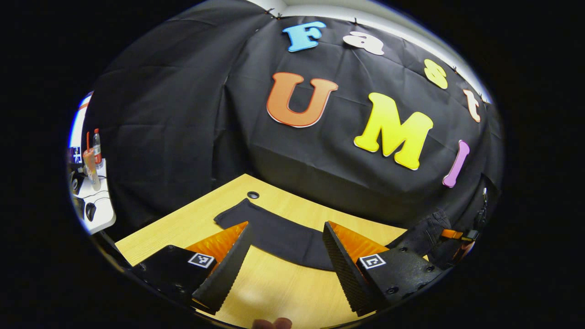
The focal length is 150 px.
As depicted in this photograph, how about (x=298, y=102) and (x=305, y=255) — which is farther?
(x=298, y=102)

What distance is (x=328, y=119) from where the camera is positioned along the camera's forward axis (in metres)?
0.57

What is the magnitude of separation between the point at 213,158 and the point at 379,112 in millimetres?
902

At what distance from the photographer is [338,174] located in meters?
0.61

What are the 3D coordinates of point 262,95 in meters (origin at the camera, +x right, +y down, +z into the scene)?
(-0.146, -0.400, 0.628)

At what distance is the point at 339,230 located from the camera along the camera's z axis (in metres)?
0.12

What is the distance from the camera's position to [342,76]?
19.74 inches

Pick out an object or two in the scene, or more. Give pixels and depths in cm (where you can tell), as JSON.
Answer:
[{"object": "white side table", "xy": [99, 204]}, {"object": "cuff", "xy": [228, 218], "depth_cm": 38.8}, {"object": "tabletop", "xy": [252, 195], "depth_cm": 57.0}, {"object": "light wooden table", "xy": [274, 292]}]

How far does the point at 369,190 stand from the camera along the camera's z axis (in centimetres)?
58.5

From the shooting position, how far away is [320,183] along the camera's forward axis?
2.108 feet

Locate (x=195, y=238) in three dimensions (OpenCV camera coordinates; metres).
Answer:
(-0.251, 0.209, 0.276)

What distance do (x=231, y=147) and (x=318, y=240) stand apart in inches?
26.63

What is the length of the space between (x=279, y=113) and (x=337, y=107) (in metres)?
0.26

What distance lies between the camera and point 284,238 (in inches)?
15.33

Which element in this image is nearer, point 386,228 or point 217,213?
point 217,213

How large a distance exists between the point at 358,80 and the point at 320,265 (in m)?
0.79

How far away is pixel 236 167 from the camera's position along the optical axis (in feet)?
2.60

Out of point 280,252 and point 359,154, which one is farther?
point 359,154
